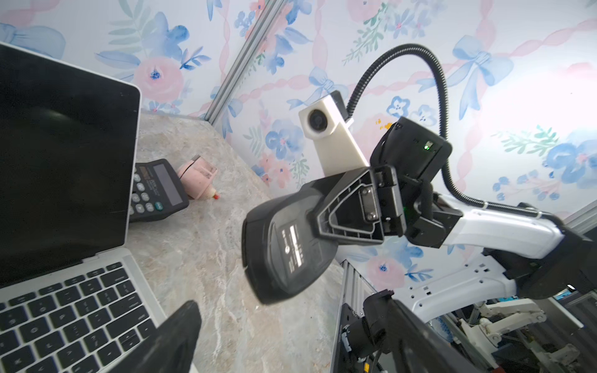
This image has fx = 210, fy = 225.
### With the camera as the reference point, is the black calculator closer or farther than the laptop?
farther

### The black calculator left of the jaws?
yes

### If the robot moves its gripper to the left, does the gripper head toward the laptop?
yes

